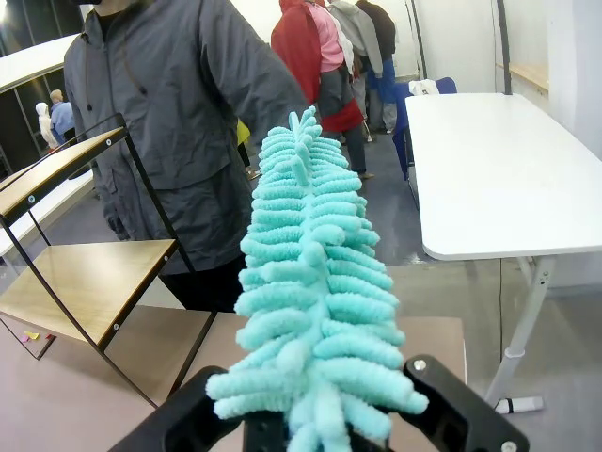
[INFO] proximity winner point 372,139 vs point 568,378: point 568,378
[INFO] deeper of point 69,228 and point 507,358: point 69,228
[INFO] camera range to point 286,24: 1.87m
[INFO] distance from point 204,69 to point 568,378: 1.53m
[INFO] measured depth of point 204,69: 0.54m
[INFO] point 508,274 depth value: 1.49m
